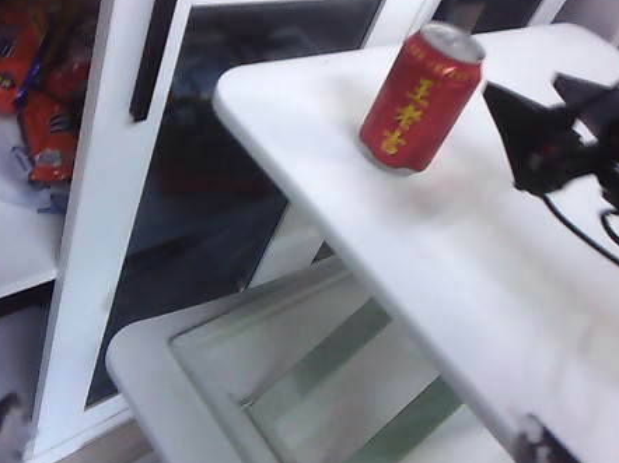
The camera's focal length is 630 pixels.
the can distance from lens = 469 millimetres
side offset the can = right: 73 millimetres
